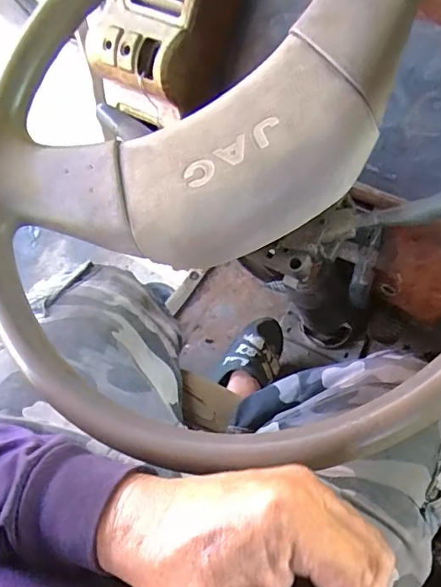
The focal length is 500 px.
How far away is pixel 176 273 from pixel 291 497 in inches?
43.86

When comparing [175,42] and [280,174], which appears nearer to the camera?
[280,174]

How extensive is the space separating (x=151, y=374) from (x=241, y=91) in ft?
0.97

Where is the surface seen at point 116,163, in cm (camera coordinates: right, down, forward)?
(-8.3, -10.4, 41.5)

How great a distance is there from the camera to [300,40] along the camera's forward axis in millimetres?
371

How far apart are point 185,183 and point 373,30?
170mm

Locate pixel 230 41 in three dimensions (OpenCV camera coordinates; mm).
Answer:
(12, -292, 607)

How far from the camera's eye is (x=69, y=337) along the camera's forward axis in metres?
0.51

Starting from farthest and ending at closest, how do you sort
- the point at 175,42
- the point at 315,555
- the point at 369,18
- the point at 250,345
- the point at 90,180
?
the point at 250,345, the point at 175,42, the point at 90,180, the point at 369,18, the point at 315,555

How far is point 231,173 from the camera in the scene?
0.39 metres

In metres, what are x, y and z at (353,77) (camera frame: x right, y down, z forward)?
(0.095, -0.152, 0.363)

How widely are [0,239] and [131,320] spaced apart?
19.1 cm

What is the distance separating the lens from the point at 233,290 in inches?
43.50

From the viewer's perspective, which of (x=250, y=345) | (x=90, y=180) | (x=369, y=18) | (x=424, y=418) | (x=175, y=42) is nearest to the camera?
(x=424, y=418)

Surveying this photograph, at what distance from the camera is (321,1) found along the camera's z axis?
0.38m

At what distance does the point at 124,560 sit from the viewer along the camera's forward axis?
0.23 m

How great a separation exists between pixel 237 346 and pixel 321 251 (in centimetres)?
52.1

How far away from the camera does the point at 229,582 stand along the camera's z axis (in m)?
0.20

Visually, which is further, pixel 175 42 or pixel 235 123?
pixel 175 42

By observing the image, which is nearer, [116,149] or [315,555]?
[315,555]

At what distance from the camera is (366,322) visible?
3.197 ft

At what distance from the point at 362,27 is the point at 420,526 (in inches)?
15.40

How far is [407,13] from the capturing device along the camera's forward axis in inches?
13.99
